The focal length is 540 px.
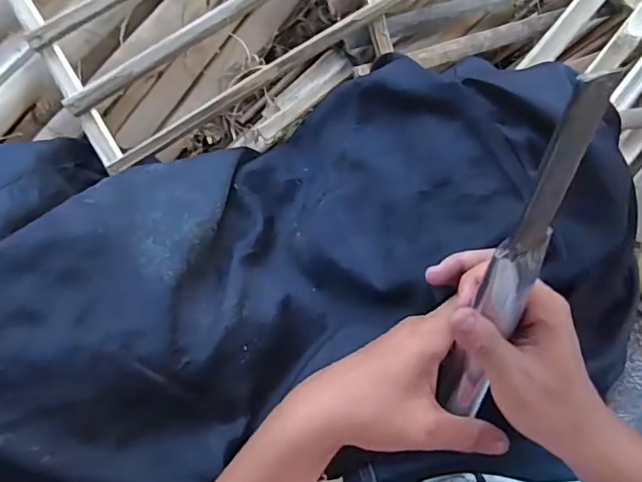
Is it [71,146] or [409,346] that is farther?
[71,146]

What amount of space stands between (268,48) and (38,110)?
0.770 feet

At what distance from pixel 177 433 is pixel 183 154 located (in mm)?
296

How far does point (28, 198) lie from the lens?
489 millimetres

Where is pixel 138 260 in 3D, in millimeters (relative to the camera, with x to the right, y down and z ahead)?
(-141, 14, 461)

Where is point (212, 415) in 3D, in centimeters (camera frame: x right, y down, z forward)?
(-7.8, 13.1, 43.4)

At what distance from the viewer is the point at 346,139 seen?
502mm

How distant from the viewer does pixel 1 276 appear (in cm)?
41.2

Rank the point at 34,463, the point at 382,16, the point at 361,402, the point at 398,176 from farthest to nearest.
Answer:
1. the point at 382,16
2. the point at 398,176
3. the point at 34,463
4. the point at 361,402

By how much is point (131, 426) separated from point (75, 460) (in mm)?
37

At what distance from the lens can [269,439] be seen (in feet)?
1.09

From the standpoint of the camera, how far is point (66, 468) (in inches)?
15.50

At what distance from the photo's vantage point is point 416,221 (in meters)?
0.44

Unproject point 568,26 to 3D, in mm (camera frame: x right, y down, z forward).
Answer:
(277, -240, 558)

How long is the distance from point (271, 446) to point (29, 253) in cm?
23.0

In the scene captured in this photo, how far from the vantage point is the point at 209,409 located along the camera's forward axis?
0.43 m

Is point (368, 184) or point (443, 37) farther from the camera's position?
point (443, 37)

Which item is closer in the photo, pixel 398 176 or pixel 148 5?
pixel 398 176

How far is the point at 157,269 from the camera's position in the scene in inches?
18.16

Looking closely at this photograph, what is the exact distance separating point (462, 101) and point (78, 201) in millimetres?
320

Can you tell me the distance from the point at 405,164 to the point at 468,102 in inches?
2.90

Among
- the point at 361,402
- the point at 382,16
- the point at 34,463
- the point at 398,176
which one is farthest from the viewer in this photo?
the point at 382,16

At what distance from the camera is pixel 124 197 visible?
1.615ft
